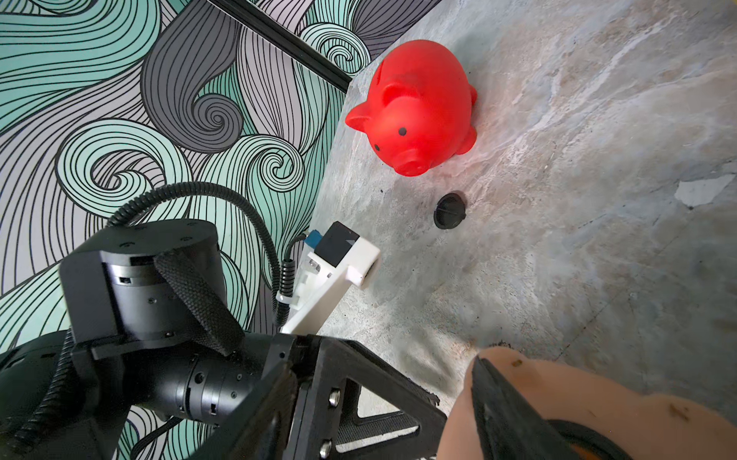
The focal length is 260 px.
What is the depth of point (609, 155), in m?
0.173
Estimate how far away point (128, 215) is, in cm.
15.8
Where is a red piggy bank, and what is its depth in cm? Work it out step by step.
Pixel: (418, 107)
Edge pixels: (375, 153), (463, 69)
Span in the image = √((463 − 375)² + (153 − 69)²) = 122 px
Actual span ≈ 11.1 cm
Distance from the camera = focal length × actual span / span in the image = 260 × 11.1 / 122 = 23.7 cm
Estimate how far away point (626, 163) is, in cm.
16.4
